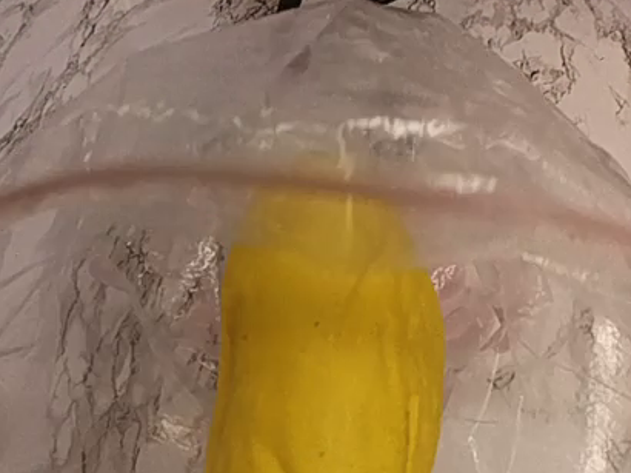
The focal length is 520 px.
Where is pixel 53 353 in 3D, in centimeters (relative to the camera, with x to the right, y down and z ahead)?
(-14.1, 6.3, 25.0)

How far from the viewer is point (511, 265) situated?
0.788 feet

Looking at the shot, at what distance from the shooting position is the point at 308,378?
8.6 cm

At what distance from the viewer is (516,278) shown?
9.35 inches

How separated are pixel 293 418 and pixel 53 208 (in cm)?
27.6

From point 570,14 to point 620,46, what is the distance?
46mm

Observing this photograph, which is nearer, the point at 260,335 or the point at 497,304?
the point at 260,335

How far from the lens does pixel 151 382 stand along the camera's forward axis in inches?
9.29

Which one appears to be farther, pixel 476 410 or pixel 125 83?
pixel 125 83

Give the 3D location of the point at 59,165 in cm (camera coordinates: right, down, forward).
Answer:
(-17.1, -4.7, 31.6)

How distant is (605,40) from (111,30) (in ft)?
1.277

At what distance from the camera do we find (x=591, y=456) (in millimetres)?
191

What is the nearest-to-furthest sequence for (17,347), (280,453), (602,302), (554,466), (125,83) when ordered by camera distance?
1. (280,453)
2. (554,466)
3. (602,302)
4. (17,347)
5. (125,83)

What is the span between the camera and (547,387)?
21.0 centimetres

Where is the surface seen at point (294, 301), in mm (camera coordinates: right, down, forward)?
(-4, 12, 95)

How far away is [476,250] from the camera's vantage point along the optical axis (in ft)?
0.790

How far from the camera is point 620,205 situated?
9.63 inches

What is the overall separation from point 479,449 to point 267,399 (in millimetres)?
154

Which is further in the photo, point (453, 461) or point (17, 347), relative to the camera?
point (17, 347)

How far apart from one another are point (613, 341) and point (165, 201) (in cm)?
24.8

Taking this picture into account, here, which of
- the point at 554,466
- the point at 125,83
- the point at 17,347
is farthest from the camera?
the point at 125,83

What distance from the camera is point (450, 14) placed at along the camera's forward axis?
1.126 feet

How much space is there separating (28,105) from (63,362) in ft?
0.740
